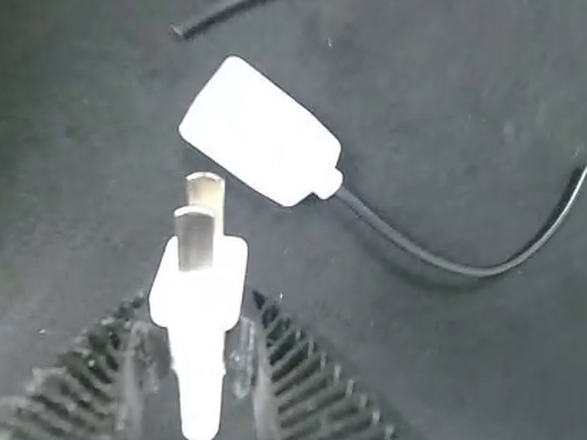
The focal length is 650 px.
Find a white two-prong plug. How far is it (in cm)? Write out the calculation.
Pixel: (196, 293)
Edges: (149, 298), (239, 315)
Apparent span = sqrt((239 - 149)^2 + (315 - 298)^2) = 92 px
Actual span: about 1.6 cm
Depth = focal length * actual span / apparent span = 650 * 1.6 / 92 = 11.3 cm
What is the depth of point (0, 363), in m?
0.248
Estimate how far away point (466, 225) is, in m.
0.252
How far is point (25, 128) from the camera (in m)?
0.233
